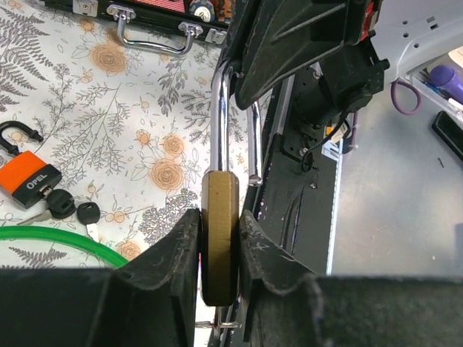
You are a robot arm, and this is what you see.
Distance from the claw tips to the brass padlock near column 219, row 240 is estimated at 3.2 cm.
